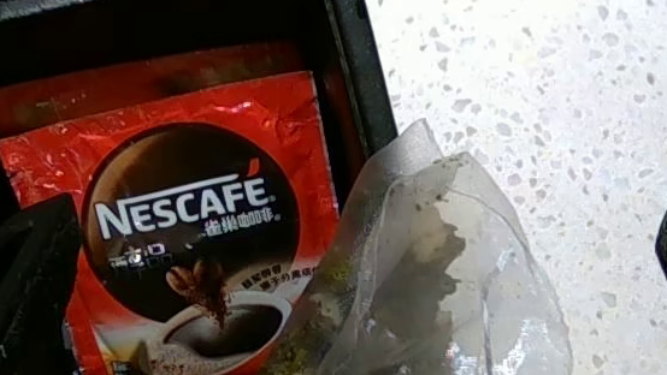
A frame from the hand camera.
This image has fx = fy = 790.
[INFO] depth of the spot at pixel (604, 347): 21 centimeters
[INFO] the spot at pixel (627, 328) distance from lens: 21 centimeters
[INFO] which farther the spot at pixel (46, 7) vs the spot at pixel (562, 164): the spot at pixel (562, 164)
